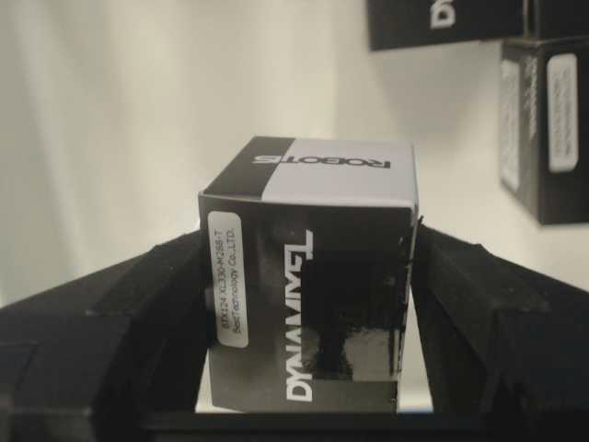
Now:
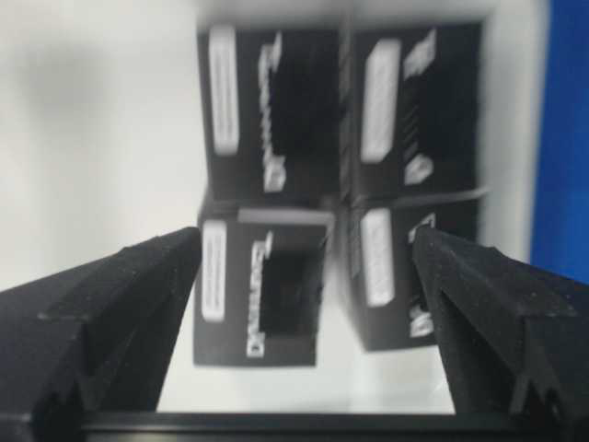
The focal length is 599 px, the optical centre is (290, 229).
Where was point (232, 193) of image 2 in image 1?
[393, 40]
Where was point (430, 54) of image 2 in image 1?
out of view
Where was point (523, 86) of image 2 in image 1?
out of view
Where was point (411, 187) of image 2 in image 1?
out of view
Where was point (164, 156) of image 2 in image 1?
[312, 23]
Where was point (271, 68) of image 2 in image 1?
out of view
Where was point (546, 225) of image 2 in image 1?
out of view
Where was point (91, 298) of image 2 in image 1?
on the gripper
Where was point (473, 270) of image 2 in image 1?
on the gripper
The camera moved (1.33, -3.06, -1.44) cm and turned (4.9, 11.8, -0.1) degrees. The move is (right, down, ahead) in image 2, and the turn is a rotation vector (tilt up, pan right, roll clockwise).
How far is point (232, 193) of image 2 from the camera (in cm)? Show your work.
In image 1: (393, 40)
Lens distortion: small
With the camera's turn undone = (393, 40) rotated by (-4.9, -11.8, 0.1) degrees = (268, 97)
Disparity in y = 97 − 193 = -96 px
Pixels from centre = 97 − 229 = -132 px
Depth = (focal length × move down − pixels from centre × move ahead) ÷ disparity = (599 × (-3.06) − (-132) × (-1.44)) ÷ (-96) = (-1832.94 − 190.08) ÷ (-96) = -2023.02 ÷ (-96) = 21.1 cm
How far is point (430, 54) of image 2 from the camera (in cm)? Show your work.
In image 1: out of view, so can't triangulate
Depth ≈ 20.4 cm
